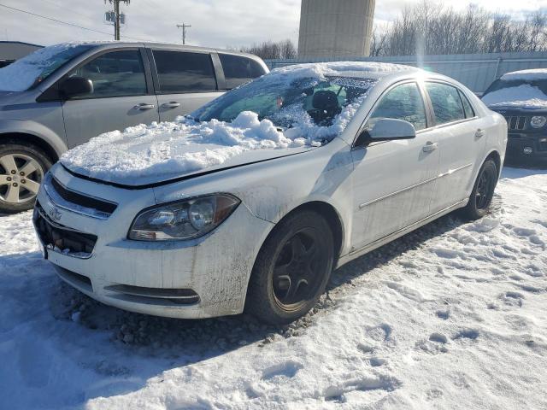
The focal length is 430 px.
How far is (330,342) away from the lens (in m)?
2.50

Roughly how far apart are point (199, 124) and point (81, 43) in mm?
2604

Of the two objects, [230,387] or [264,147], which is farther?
[264,147]

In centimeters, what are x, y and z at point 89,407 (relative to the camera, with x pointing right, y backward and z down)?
(-84, -196, 93)

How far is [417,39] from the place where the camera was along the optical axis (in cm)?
4775

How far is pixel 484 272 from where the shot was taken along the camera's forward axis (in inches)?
135

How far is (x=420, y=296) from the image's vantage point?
3.03 meters

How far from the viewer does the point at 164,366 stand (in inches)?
89.5

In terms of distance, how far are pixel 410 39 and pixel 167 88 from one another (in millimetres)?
48836

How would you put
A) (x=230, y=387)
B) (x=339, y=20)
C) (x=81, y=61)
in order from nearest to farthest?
(x=230, y=387) → (x=81, y=61) → (x=339, y=20)

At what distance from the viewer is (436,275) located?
339cm

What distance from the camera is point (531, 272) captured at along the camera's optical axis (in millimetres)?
3459

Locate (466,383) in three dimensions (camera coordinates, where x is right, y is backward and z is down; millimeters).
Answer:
(975, -2174, 906)

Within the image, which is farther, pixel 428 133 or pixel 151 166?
pixel 428 133

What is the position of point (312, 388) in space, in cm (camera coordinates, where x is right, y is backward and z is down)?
(19, -212, 90)

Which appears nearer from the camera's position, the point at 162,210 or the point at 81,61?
the point at 162,210

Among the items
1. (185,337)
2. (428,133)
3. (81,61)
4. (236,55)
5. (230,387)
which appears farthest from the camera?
(236,55)

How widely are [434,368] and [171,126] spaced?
2.50 metres

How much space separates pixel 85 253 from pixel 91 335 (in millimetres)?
579

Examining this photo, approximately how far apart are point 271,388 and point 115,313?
3.85 ft

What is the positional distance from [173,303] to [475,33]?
5234 centimetres

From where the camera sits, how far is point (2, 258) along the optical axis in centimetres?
337

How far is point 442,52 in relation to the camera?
46469 mm
